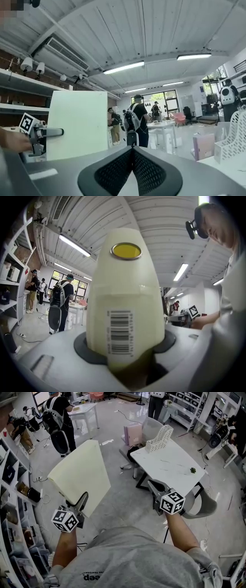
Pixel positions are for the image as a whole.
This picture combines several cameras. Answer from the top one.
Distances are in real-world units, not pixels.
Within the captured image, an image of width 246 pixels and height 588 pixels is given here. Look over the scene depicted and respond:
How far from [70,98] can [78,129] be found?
0.118 m

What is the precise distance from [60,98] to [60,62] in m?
2.173

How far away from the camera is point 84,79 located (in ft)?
9.108

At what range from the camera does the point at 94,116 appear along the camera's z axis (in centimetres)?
31.3

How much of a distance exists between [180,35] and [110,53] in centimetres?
188.7

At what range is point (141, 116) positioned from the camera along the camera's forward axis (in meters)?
1.649

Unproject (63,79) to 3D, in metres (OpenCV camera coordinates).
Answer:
(-1.320, -0.421, 1.736)

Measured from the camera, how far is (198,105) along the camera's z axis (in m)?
4.269

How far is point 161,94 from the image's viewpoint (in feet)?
15.615

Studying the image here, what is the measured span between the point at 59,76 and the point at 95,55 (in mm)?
1237

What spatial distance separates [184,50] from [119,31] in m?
2.058

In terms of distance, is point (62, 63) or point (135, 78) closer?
point (62, 63)

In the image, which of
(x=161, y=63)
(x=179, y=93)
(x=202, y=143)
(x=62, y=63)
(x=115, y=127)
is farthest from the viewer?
(x=179, y=93)

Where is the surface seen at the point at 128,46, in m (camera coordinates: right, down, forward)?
(0.113, -1.342, 2.050)

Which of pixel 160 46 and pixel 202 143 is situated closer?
pixel 202 143

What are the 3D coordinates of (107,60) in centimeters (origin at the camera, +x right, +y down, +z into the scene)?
(-48.4, -115.8, 251.1)

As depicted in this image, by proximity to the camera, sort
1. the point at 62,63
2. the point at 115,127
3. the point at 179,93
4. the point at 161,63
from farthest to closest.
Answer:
the point at 179,93 > the point at 115,127 > the point at 161,63 > the point at 62,63

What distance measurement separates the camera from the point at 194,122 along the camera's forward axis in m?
3.942

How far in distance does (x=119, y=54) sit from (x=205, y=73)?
15.185 feet

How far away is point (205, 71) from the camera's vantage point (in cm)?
334.0

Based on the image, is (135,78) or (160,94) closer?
(135,78)

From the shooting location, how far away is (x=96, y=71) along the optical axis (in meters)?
2.890

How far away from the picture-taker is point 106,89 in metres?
4.770
